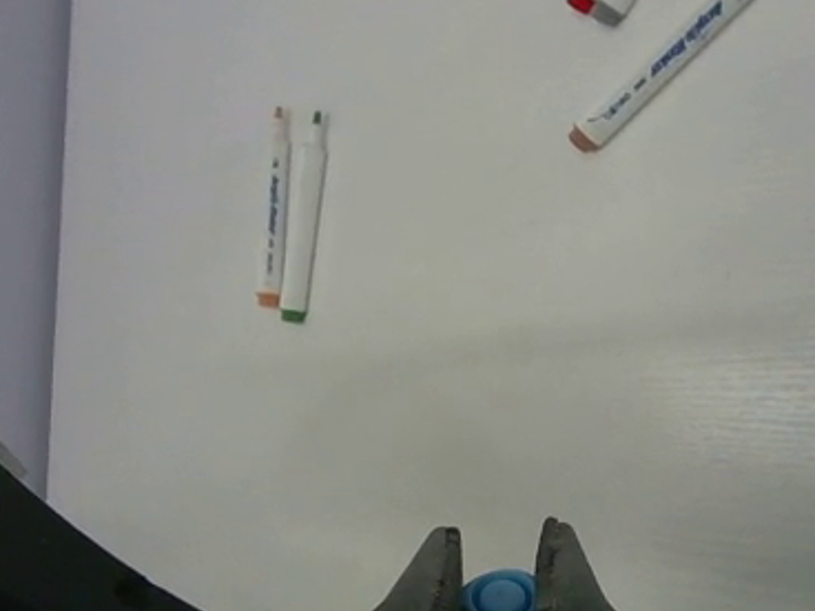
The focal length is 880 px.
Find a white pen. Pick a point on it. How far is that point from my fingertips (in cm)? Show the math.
Where the fingertips would meet: at (507, 544), depth ≈ 14.9 cm
White pen: at (304, 204), depth ≈ 46.2 cm
Forward = object depth - fingertip depth = 46.2 - 14.9 = 31.3 cm
Right of the fingertips ≈ -11.8 cm
Down from the fingertips ≈ -13.9 cm
Distance = √(forward² + right² + down²) = √(31.3² + (-11.8)² + (-13.9)²) = 36.2 cm
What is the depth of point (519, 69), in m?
0.366
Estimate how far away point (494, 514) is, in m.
0.363
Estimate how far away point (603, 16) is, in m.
0.328
